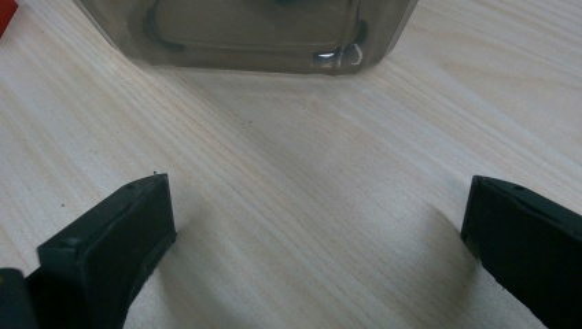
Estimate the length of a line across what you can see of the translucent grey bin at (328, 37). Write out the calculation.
Actual span ≈ 13.6 cm
Edge pixels: (106, 37), (397, 37)
Apparent span = 397 - 106 = 291 px
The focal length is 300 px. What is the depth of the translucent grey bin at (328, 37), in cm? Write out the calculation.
Distance from the camera = focal length × actual span / apparent span = 300 × 13.6 / 291 = 14.0 cm
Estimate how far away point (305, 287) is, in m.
0.091
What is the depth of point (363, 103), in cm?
12.2
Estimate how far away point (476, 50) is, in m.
0.135
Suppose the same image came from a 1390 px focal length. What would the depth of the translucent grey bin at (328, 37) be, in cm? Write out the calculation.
Distance from the camera = focal length × actual span / apparent span = 1390 × 13.6 / 291 = 65.0 cm
